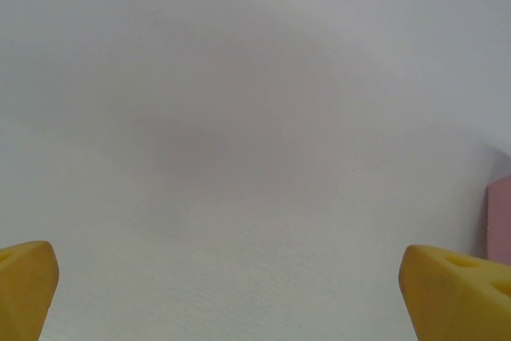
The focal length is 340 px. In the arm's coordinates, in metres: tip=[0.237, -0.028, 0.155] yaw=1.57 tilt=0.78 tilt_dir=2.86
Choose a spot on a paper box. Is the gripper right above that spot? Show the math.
Paper box: at (501, 218)
Going straight down, the gripper lands at: (179, 246)
Error right in the picture ~ 0.242 m
Error up in the picture ~ 0.020 m
Picture right, in the arm's axes = (cos(yaw), sin(yaw)) = (cos(1.57), sin(1.57)) = (0.001, 1.000)
Picture up, in the arm's axes = (-sin(yaw), cos(yaw)) = (-1.000, 0.001)
Move = error right * picture right + error up * picture up = 0.242 * (0.001, 1.000) + 0.020 * (-1.000, 0.001) = (-0.020, 0.242) m
New position = tip + move = (0.237, -0.028) + (-0.020, 0.242) = (0.217, 0.214) m
Length of the move = sqrt((-0.020)**2 + 0.242**2) = 0.243 m
Lined up (within 0.02 m)? 0.243 >= 0.02, so no
